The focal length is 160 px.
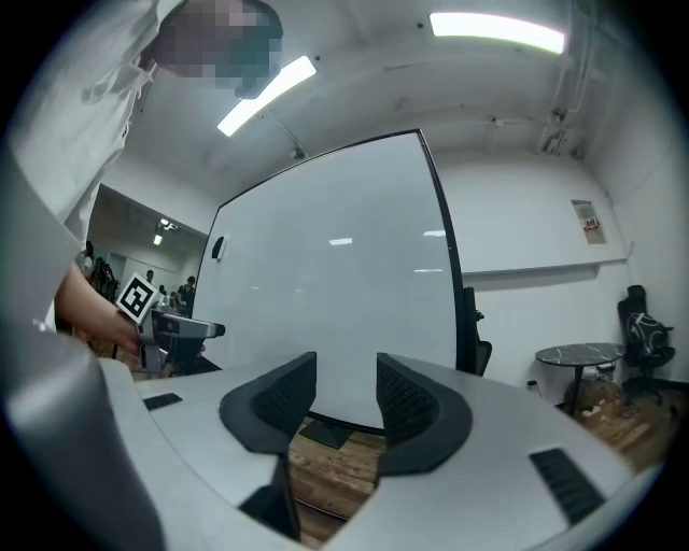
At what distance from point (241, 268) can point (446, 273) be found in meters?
0.734

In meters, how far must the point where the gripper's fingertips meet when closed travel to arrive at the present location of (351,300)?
0.296

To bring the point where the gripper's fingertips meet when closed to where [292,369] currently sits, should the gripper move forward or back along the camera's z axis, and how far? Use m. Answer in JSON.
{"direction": "back", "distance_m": 0.026}

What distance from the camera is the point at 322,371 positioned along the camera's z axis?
1.257 feet

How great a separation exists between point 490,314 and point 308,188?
177.1cm

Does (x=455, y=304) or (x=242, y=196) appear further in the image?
(x=242, y=196)

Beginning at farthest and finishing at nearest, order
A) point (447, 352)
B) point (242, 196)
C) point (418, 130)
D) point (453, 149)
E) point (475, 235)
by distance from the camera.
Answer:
1. point (453, 149)
2. point (475, 235)
3. point (242, 196)
4. point (418, 130)
5. point (447, 352)

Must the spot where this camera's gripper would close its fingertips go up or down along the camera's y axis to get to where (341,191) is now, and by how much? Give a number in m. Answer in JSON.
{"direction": "up", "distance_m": 0.334}

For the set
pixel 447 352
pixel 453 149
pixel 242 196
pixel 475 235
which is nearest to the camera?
pixel 447 352

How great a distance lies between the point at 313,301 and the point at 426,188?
446 mm

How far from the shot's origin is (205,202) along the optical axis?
2.142 m

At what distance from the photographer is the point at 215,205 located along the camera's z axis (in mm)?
2295

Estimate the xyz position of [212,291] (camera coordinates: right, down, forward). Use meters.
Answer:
(-0.676, 0.081, 0.691)

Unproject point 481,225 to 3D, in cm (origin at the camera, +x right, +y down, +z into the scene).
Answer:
(138.6, -50.9, 134.3)

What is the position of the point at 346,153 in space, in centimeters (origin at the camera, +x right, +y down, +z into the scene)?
(0.1, -48.4, 55.9)

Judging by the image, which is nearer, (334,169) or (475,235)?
(334,169)

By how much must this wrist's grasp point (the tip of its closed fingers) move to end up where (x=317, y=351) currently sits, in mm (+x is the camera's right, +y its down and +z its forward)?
(-69, 148, 296)

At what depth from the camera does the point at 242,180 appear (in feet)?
8.165

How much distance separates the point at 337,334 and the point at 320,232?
302 millimetres

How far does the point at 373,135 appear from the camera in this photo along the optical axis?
1700 millimetres

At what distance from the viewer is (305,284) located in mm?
468

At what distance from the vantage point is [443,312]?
31.4cm

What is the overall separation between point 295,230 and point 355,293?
31.3cm

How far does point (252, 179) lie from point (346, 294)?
3.252 meters

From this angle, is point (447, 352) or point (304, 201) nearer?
point (447, 352)

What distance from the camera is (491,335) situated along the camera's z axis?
1.165 metres

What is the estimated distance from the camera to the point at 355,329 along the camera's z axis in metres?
0.379
